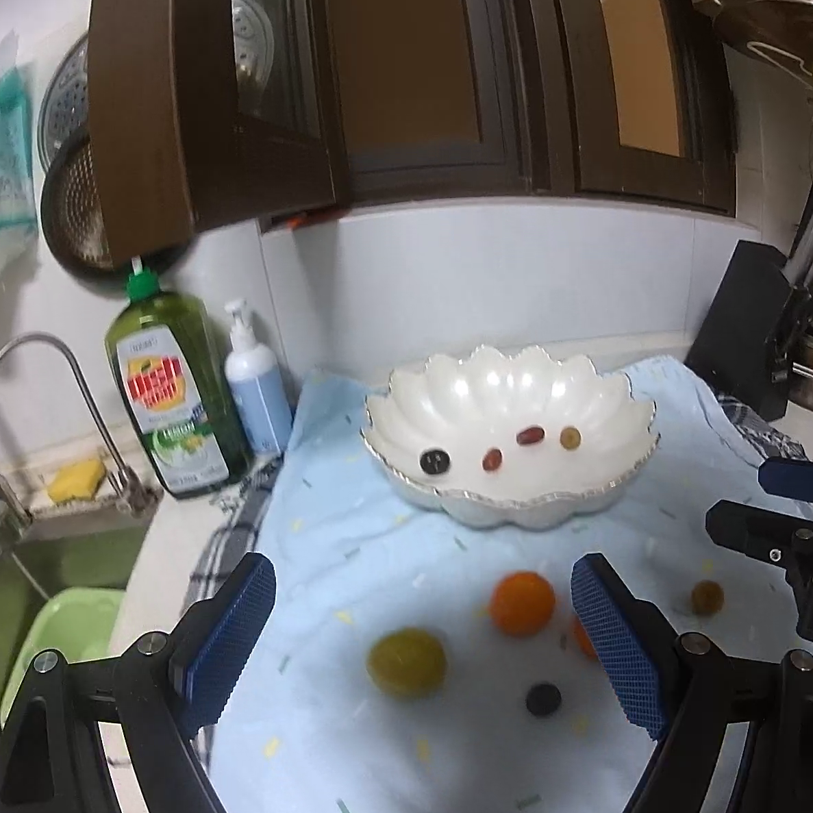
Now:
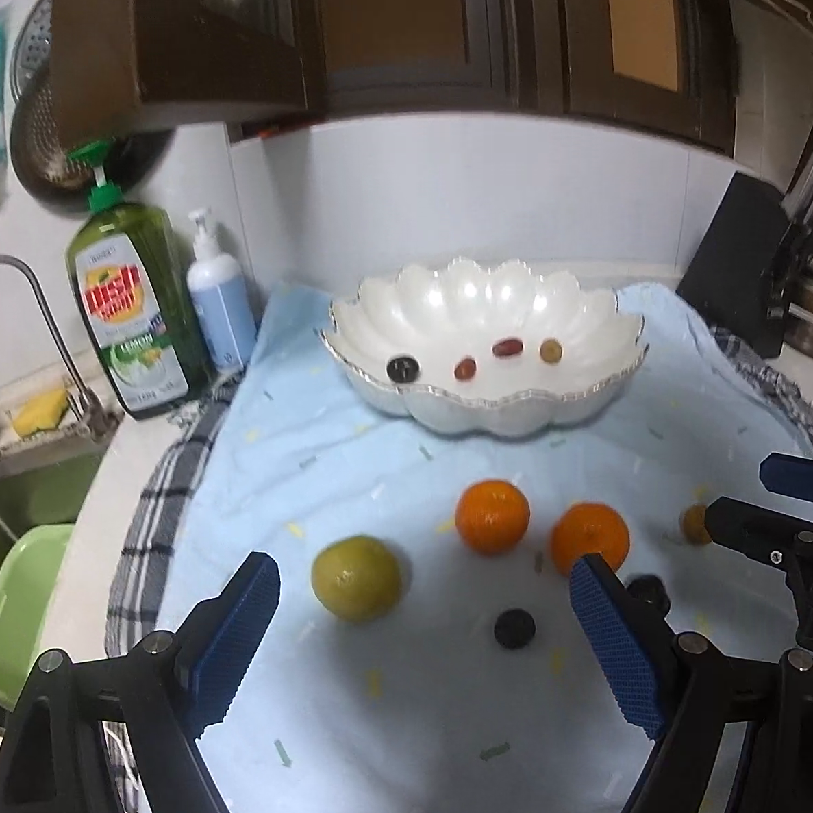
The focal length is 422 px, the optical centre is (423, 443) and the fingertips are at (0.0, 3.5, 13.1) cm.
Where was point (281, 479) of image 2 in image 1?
[327, 569]
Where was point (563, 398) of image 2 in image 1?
[584, 495]
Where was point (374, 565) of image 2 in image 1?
[423, 653]
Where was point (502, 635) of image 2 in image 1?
[532, 706]
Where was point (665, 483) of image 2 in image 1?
[677, 561]
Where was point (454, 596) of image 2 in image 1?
[489, 674]
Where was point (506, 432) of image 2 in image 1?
[533, 525]
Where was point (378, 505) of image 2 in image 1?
[419, 593]
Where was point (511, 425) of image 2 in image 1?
[538, 519]
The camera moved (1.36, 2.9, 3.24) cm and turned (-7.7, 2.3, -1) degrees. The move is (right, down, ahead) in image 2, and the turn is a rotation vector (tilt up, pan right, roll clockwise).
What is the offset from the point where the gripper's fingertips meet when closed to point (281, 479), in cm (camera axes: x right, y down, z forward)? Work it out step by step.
In image 1: (327, 569)
Lens distortion: too large to triangulate
Estimated depth ≈ 30.0 cm
Right of the camera ≈ -10.6 cm
Down from the camera ≈ 2.7 cm
Offset = (right, down, depth) − fingertips = (-10.6, 2.7, 30.0) − (0.0, 3.5, 13.1) = (-10.6, -0.8, 16.9) cm
Between the fingers? no
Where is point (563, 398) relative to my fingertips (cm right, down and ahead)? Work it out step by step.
In image 1: (584, 495)
Lens distortion: too large to triangulate
Estimated depth ≈ 26.2 cm
Right of the camera ≈ 9.1 cm
Down from the camera ≈ -2.9 cm
Offset = (right, down, depth) − fingertips = (9.1, -2.9, 26.2) − (0.0, 3.5, 13.1) = (9.1, -6.4, 13.1) cm
Between the fingers? no
